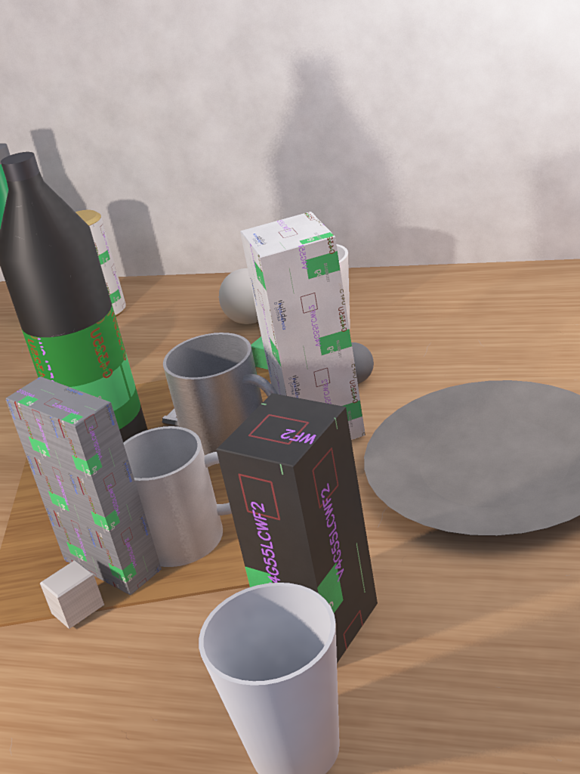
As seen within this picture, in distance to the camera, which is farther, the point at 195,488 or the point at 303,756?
the point at 195,488

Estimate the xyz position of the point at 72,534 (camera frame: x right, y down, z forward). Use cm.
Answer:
(-18.5, 12.5, 87.1)

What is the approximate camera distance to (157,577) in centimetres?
87.2

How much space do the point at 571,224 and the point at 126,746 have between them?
2.653 ft

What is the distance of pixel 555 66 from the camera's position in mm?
1132

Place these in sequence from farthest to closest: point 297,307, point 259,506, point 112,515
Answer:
point 297,307
point 112,515
point 259,506

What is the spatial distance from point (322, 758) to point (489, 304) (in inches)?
25.65

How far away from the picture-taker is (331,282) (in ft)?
2.981

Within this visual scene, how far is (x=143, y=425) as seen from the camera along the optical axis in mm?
1041

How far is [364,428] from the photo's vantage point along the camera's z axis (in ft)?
3.261

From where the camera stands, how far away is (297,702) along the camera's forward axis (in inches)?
24.57

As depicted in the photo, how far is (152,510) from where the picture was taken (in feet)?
2.785

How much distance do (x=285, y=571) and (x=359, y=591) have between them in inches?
3.07

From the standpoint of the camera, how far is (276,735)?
0.640 meters

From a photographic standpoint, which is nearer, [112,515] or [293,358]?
[112,515]

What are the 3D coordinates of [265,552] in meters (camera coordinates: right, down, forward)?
(-0.017, 0.116, 0.724)

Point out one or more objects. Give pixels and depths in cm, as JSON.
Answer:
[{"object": "ball", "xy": [238, 298], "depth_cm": 120.1}, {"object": "cup", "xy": [273, 648], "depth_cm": 70.0}]

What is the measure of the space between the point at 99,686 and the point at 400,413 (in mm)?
390
